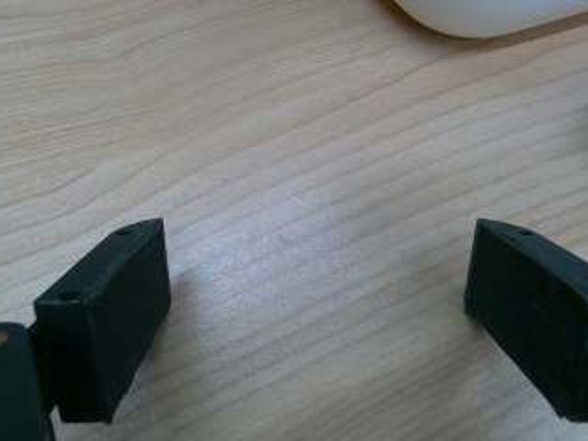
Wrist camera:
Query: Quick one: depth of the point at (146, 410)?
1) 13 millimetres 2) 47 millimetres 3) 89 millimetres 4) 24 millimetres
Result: 3)
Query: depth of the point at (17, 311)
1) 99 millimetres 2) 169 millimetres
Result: 1)
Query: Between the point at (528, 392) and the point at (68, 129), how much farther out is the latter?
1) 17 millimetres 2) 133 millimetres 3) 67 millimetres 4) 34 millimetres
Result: 4)
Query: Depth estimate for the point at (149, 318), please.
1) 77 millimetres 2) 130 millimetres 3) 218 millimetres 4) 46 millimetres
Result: 1)
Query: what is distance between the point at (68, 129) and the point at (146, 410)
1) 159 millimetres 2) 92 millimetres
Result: 2)
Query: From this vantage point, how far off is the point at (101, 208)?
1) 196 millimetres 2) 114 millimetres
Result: 2)
